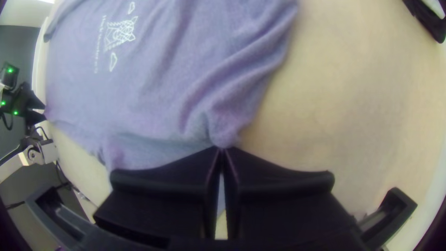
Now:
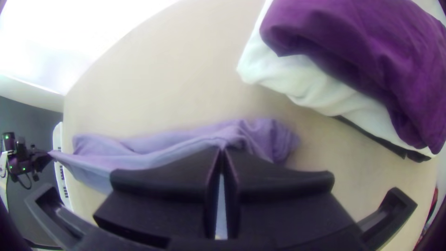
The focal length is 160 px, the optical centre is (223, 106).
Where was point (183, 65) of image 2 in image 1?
out of view
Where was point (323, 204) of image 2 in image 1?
on the gripper
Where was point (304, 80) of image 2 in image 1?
out of view
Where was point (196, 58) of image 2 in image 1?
out of view
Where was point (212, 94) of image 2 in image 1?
out of view
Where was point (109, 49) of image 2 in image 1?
out of view
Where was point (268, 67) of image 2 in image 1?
out of view
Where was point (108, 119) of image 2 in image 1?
out of view
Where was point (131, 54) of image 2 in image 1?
out of view
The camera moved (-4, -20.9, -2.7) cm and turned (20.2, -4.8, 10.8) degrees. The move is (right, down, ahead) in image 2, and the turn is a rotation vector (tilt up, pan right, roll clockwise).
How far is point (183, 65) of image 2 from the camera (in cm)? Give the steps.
Same point in image 1: out of view, so can't triangulate
Depth ≈ 24.7 cm
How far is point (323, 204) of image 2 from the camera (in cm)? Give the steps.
Same point in image 1: it moves with the camera, so can't triangulate
Depth ≈ 3.5 cm
